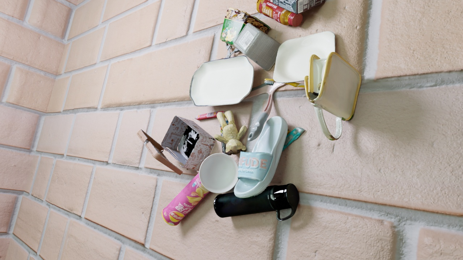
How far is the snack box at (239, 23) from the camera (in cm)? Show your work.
Edge pixels: (222, 28), (270, 28)
Physical size parallel to the image plane ~ 15.4 cm
Size in the image = 270 - 222 = 48 px
Focal length ~ 330 px
Depth = focal length * physical size / size in the image = 330 * 15.4 / 48 = 105.9 cm
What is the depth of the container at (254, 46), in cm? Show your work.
Edge pixels: (239, 34), (275, 59)
Physical size parallel to the image plane ~ 13.3 cm
Size in the image = sqrt((275 - 239)**2 + (59 - 34)**2) = 44 px
Depth = focal length * physical size / size in the image = 330 * 13.3 / 44 = 99.8 cm
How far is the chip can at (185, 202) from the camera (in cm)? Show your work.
Edge pixels: (202, 184), (165, 221)
Physical size parallel to the image plane ~ 17.0 cm
Size in the image = sqrt((202 - 165)**2 + (221 - 184)**2) = 52 px
Depth = focal length * physical size / size in the image = 330 * 17.0 / 52 = 107.9 cm
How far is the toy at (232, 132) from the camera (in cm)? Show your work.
Edge pixels: (230, 110), (230, 155)
Physical size parallel to the image plane ~ 13.8 cm
Size in the image = 155 - 110 = 45 px
Depth = focal length * physical size / size in the image = 330 * 13.8 / 45 = 101.2 cm
